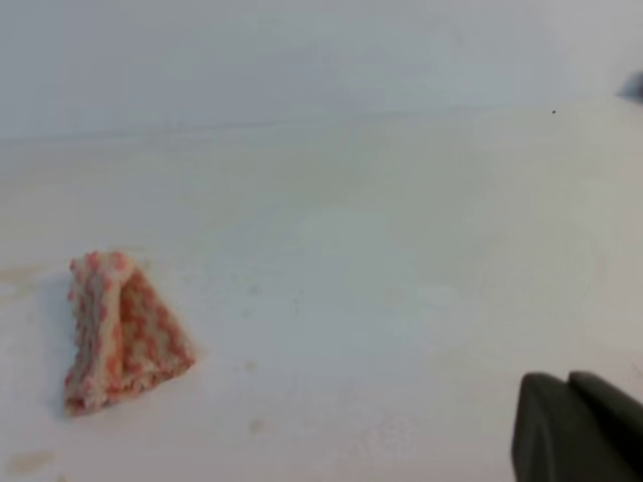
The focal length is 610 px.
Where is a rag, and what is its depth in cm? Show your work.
Pixel: (122, 332)
Edge pixels: (75, 333), (185, 333)
Apparent size = 185 - 75 = 110 px
Real size ~ 6.5 cm
Depth = focal length * real size / apparent size = 610 * 6.5 / 110 = 36.0 cm
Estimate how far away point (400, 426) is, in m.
0.316
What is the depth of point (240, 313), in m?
0.384
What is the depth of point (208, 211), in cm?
47.6
